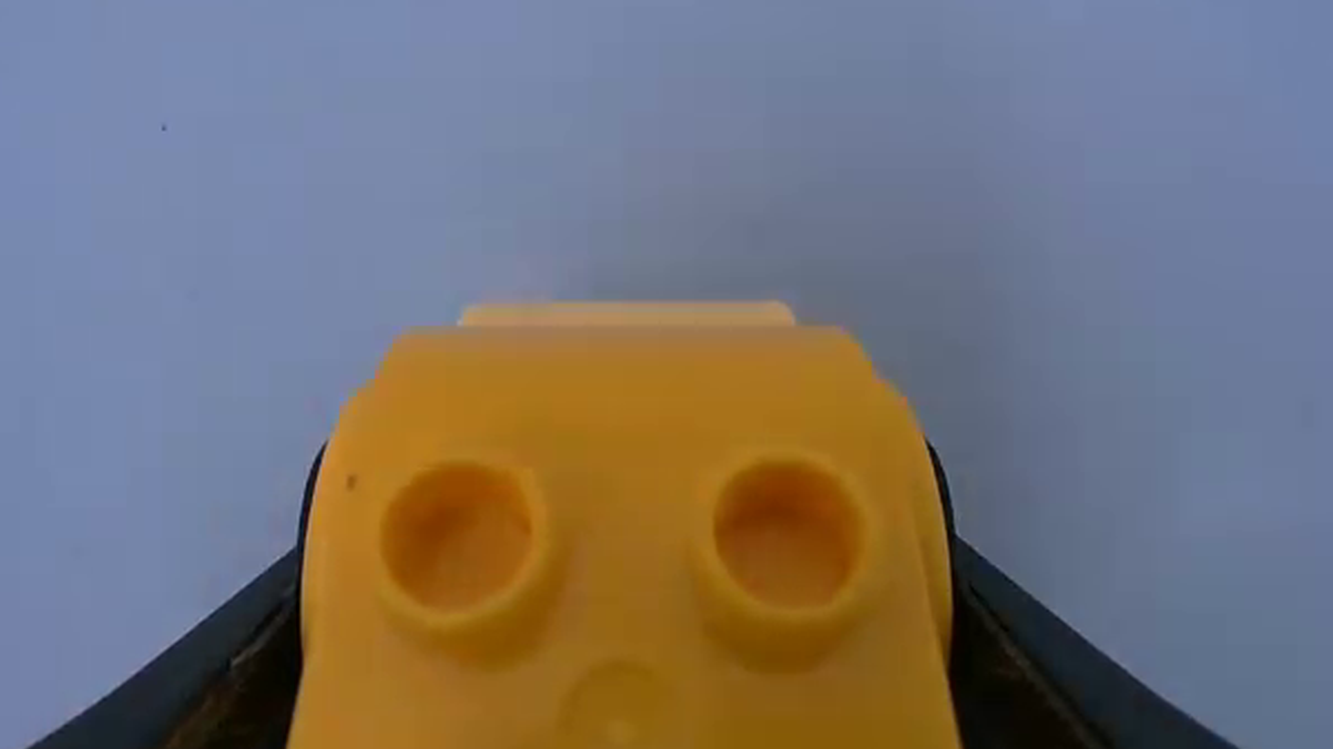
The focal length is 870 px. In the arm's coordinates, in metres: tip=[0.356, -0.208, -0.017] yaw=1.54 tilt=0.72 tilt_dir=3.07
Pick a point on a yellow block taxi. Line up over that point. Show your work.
Yellow block taxi: at (617, 699)
Spot straight below the gripper: (632, 583)
Gap right in the picture ≈ -0.002 m
Gap up in the picture ≈ -0.004 m
Picture right, in the arm's axes = (cos(yaw), sin(yaw)) = (cos(1.54), sin(1.54)) = (0.031, 1.000)
Picture up, in the arm's axes = (-sin(yaw), cos(yaw)) = (-1.000, 0.031)
Move = gap right × picture right + gap up × picture up = -0.002 × (0.031, 1.000) + (-0.004) × (-1.000, 0.031) = (0.004, -0.002) m
Target = tip + move = (0.356, -0.208) + (0.004, -0.002) = (0.360, -0.210) m
Length of the move = √(0.004² + (-0.002)²) = 0.004 m
Lined up before the move (within 0.02 m)? 0.004 < 0.02, so yes
